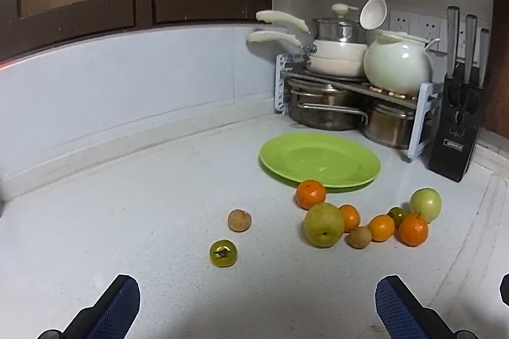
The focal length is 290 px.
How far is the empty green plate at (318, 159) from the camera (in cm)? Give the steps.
Actual size ≈ 22.2 cm
Opposite edges: (259, 149), (380, 171)
Size in pixels = √((380 − 259)² + (171 − 149)²) = 123 px
Depth = focal length × actual size ÷ size in pixels = 290 × 22.2 ÷ 123 = 52.3 cm
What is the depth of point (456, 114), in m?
0.428
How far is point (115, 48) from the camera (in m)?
0.453
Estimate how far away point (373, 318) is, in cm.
24.3
